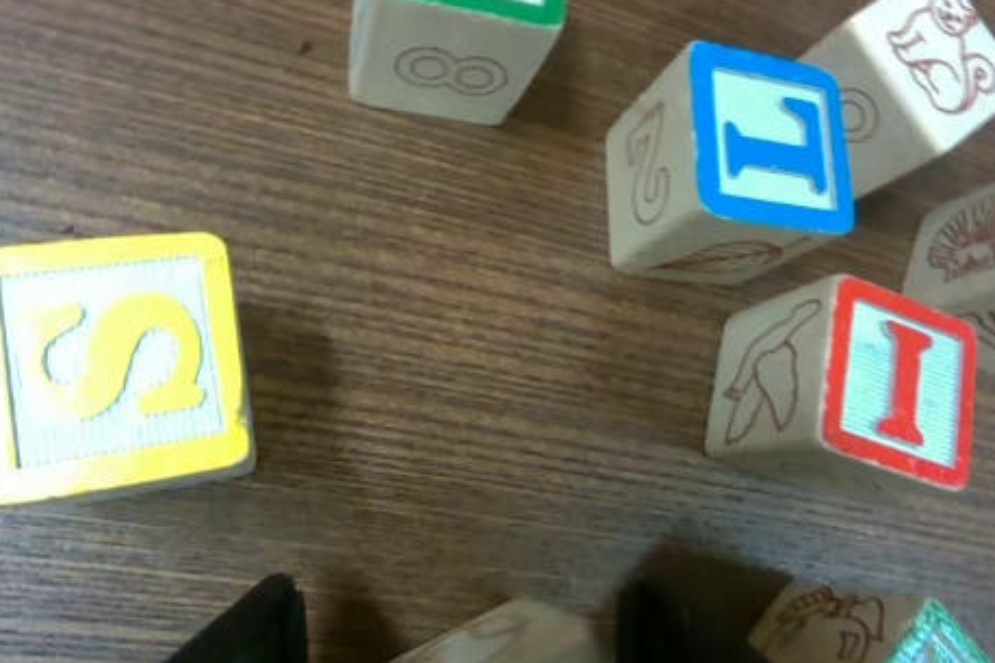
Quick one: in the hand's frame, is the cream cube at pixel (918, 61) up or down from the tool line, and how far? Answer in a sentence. The up/down offset of the cream cube at pixel (918, 61) from the tool axis, in the gripper's frame, is 6.6 cm up.
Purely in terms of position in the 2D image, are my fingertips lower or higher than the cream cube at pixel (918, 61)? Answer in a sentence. The fingertips are lower in the 2D image.
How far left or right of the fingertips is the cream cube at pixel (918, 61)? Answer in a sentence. To line the gripper up with the cream cube at pixel (918, 61), it needs to move 8.2 cm to the right.
